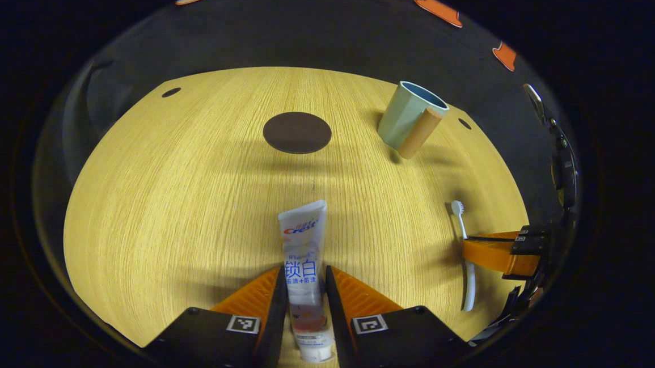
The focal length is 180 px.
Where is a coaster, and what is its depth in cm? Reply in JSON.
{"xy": [297, 131], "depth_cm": 22.5}
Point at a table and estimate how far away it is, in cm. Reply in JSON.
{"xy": [170, 200], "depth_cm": 16.0}
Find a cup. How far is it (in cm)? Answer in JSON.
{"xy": [410, 120], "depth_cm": 18.5}
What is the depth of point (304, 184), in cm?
18.8
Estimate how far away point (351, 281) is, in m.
0.11
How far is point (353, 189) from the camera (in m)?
0.19
